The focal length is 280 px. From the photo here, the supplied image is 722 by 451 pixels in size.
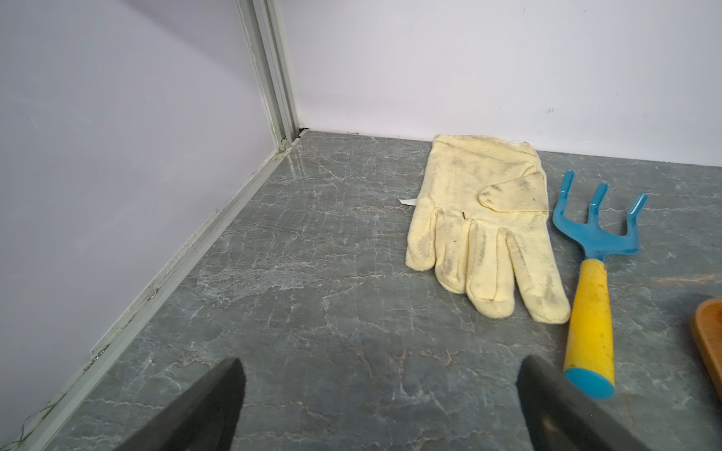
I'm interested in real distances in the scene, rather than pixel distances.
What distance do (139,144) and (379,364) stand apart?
29.6cm

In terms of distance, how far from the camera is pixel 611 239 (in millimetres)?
246

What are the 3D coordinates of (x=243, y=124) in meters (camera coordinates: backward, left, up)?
(-0.415, 0.172, 0.140)

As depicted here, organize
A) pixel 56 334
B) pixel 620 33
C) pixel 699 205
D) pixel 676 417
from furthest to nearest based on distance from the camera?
1. pixel 620 33
2. pixel 699 205
3. pixel 56 334
4. pixel 676 417

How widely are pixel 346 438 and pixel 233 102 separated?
0.397 meters

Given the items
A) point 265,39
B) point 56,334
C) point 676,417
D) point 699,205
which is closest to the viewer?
point 676,417

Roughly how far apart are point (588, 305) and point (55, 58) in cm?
42.9

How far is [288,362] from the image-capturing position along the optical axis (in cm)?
20.4

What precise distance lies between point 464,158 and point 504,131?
0.105m

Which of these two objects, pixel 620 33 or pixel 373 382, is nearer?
pixel 373 382

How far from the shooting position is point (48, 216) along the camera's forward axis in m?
0.228

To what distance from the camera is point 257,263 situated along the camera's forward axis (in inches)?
10.58

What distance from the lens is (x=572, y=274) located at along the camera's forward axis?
0.233 meters

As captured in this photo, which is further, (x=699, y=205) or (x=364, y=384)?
(x=699, y=205)

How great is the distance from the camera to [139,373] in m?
0.209

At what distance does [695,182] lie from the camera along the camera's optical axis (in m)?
0.304

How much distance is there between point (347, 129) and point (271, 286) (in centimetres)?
31.2

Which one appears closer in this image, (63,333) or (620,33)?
(63,333)

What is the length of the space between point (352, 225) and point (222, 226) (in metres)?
0.142

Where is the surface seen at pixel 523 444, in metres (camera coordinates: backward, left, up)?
(-0.160, -0.094, -0.118)

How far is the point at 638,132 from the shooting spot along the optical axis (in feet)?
1.149

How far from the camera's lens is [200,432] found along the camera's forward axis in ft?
0.260

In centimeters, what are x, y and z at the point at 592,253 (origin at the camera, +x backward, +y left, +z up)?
(-23.6, -20.3, -2.2)
